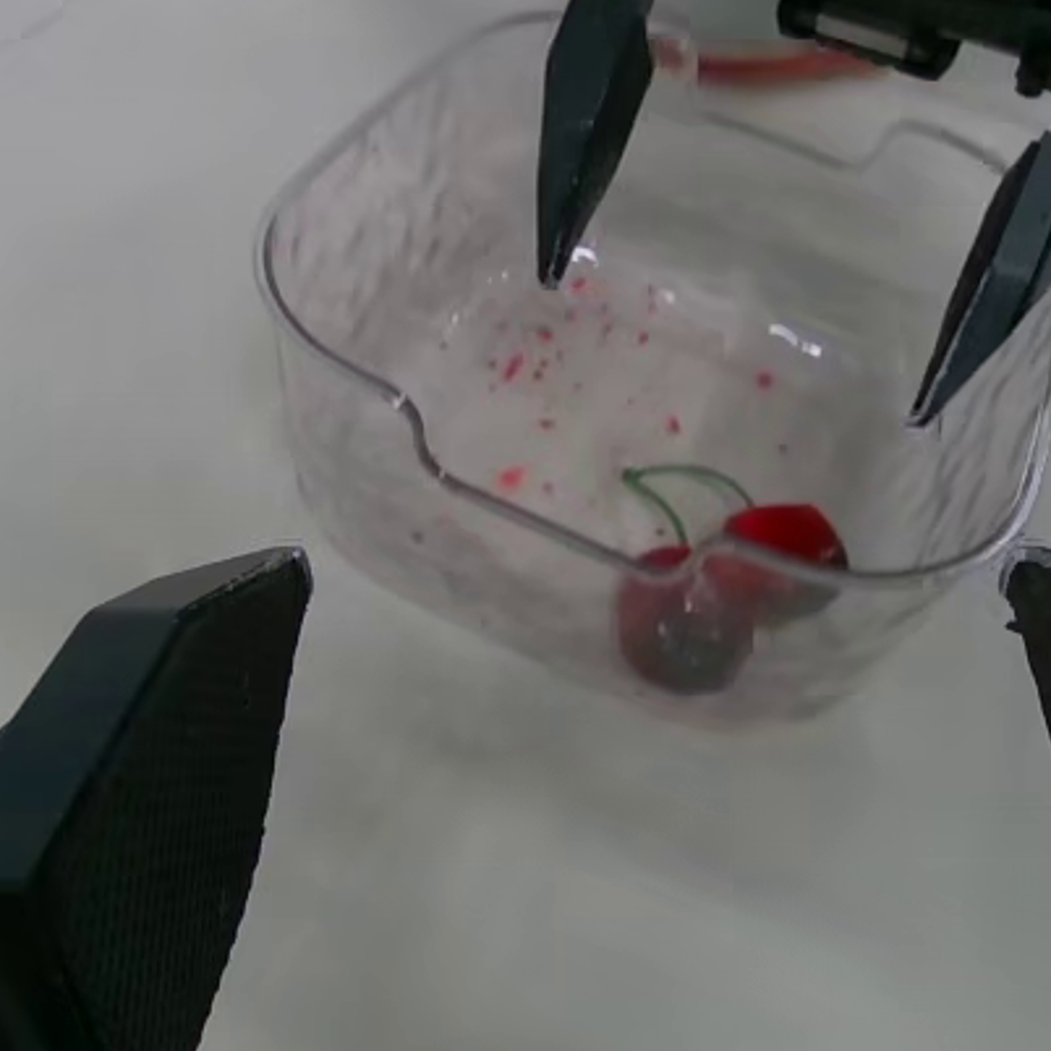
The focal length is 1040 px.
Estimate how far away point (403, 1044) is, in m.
0.170
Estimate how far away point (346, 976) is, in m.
0.176
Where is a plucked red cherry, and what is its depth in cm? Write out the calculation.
Pixel: (683, 631)
Endpoints: (618, 635), (751, 635)
Apparent span = 751 − 618 = 133 px
Actual span ≈ 2.9 cm
Distance from the camera = focal length × actual span ÷ apparent span = 1040 × 2.9 ÷ 133 = 22.7 cm
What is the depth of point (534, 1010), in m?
0.179
